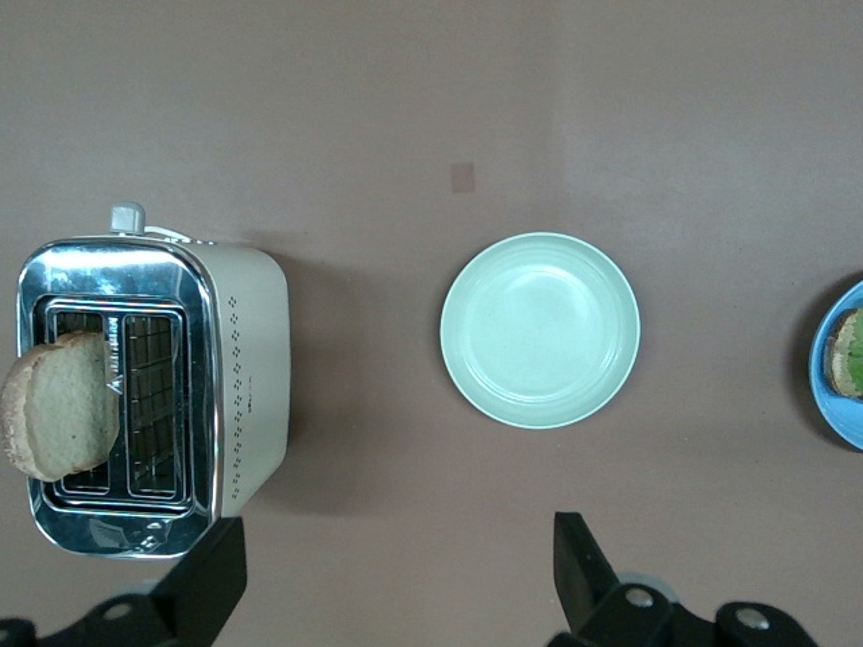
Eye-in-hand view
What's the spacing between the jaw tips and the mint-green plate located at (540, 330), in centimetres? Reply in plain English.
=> The mint-green plate located at (540, 330) is located 40.1 cm from the end effector's fingertips.
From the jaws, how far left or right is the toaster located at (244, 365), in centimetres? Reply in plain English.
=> To line the gripper up with the toaster located at (244, 365), it needs to move 14.7 cm left.
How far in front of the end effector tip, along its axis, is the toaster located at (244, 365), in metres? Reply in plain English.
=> Counting only the direction the gripper points, the toaster located at (244, 365) is ahead of the jaw tips by 0.265 m.
